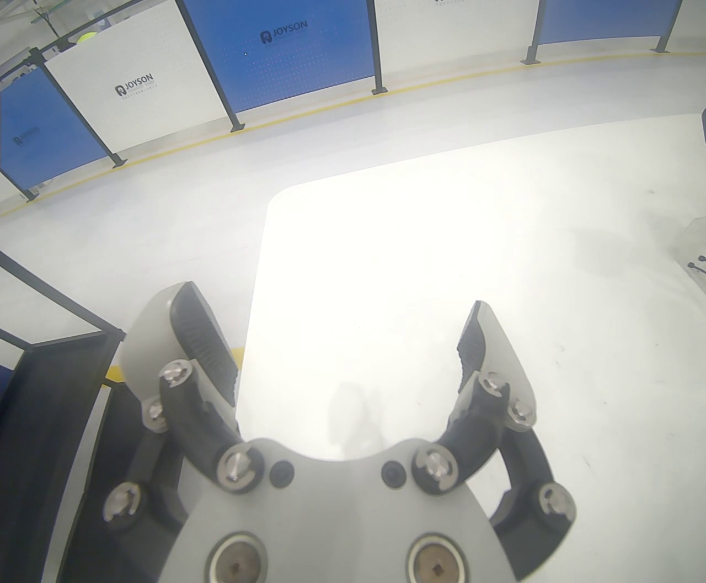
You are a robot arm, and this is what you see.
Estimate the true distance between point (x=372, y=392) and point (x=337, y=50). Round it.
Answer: 9ft.
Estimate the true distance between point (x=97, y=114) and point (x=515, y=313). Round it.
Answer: 13ft.
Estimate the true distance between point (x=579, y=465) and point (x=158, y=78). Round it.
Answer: 12ft.
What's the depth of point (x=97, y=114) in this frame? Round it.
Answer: 8ft.
